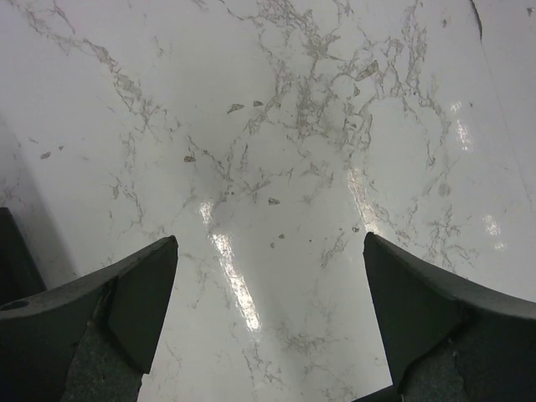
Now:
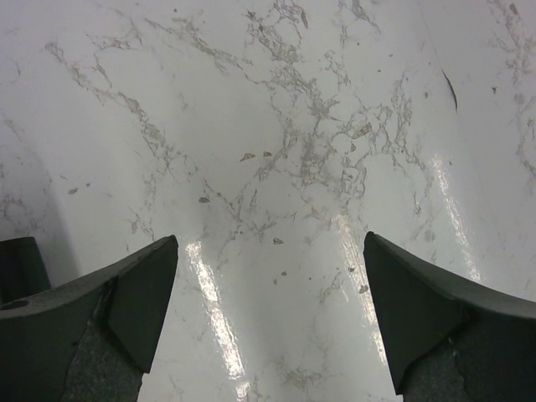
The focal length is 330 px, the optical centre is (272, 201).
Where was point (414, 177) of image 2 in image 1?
[428, 123]
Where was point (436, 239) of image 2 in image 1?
[452, 192]
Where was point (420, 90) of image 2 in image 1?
[438, 17]
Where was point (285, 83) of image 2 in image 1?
[275, 17]
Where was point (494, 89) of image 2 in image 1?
[529, 10]
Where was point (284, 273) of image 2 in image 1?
[281, 236]
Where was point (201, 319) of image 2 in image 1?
[195, 287]
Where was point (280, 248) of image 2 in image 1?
[277, 209]
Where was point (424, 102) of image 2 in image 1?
[441, 32]
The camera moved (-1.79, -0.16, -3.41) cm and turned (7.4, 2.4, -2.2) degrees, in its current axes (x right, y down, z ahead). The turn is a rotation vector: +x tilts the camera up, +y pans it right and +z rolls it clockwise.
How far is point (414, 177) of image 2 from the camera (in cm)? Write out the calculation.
In image 1: (428, 123)
Lens distortion: small
With the camera's turn undone = (428, 123) rotated by (-7.4, -2.4, 2.2) degrees = (410, 173)
Parallax in x = 410 - 414 = -4 px, too small to triangulate
Depth by eye ≈ 35.6 cm
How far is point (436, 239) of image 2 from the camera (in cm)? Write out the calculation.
In image 1: (452, 192)
Lens distortion: small
With the camera's turn undone = (452, 192) rotated by (-7.4, -2.4, 2.2) degrees = (435, 241)
Parallax in y = 241 - 239 = 2 px, too small to triangulate
Depth by eye ≈ 35.5 cm
